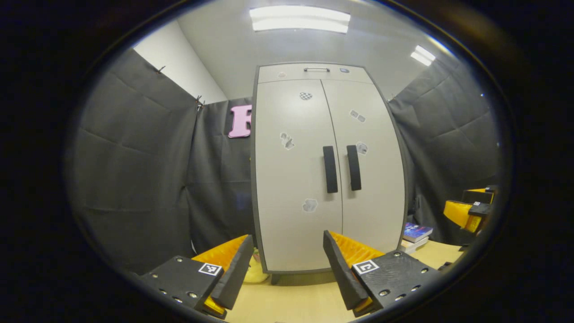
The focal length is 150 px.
Looking through the camera, the shoe cabinet seen at (329, 71) is about 512 millimeters away.
Looking through the camera, the spot at (261, 147) is about 481 millimeters away.
Looking through the camera, the spot at (249, 121) is about 1036 millimeters away.
Looking through the camera, the spot at (248, 72) is about 2092 millimeters away.
Looking through the camera, the spot at (317, 85) is about 506 millimeters away.
Looking through the camera, the spot at (224, 86) is about 2395 millimeters away.
The scene depth at the spot at (373, 250) is 85 millimeters.
Measured from the camera, the spot at (256, 89) is 528 millimeters away.
